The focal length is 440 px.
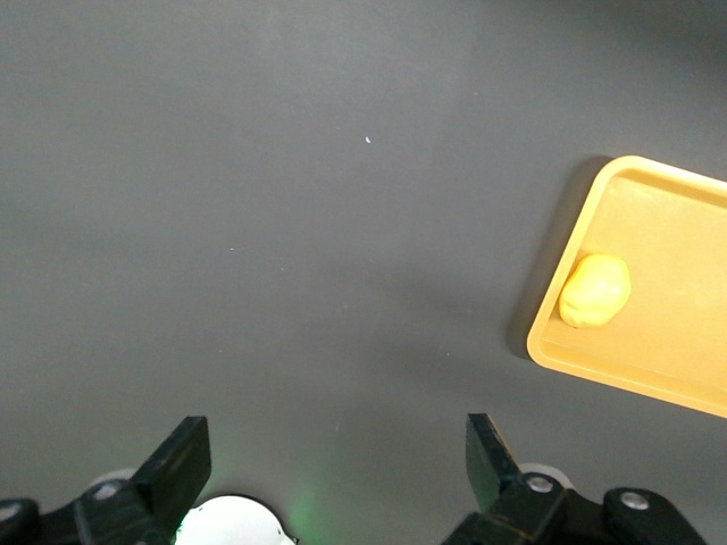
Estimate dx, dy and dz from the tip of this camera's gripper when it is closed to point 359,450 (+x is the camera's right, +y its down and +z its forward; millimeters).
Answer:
(0, 186, 467)

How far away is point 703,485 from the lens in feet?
2.019

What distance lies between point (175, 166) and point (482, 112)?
36.3 centimetres

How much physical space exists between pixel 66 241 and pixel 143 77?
0.234m

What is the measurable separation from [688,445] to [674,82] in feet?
1.550

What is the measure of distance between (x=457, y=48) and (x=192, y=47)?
291mm

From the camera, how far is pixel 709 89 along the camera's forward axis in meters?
0.468

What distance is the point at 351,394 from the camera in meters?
0.604

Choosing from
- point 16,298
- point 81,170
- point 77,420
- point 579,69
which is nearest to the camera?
point 579,69

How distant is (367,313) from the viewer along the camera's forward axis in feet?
1.863

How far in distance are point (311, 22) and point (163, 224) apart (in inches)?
11.66

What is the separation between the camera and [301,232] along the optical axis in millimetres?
541

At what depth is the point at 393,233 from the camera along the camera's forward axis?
21.04 inches

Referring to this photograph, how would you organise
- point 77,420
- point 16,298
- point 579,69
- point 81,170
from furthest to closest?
1. point 77,420
2. point 16,298
3. point 81,170
4. point 579,69

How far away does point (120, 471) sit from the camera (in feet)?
2.192

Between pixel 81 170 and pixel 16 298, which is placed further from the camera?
pixel 16 298

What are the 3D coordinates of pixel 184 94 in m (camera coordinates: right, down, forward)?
(-0.209, -0.209, 0.501)

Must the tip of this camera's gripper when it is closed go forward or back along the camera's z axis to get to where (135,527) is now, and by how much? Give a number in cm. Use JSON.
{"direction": "back", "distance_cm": 7.9}

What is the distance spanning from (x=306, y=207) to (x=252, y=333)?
18.6 cm

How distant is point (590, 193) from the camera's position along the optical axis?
48.0cm

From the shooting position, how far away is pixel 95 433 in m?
0.649

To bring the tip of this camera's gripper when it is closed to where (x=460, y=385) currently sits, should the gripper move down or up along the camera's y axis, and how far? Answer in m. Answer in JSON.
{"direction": "down", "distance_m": 0.083}

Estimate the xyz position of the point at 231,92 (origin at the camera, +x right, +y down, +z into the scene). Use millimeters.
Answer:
(-154, -210, 497)

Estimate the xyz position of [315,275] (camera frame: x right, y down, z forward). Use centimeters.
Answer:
(-6.5, -0.3, 55.6)

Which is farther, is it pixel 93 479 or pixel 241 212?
pixel 93 479

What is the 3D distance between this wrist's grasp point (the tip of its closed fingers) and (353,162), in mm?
400

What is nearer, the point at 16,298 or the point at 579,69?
the point at 579,69
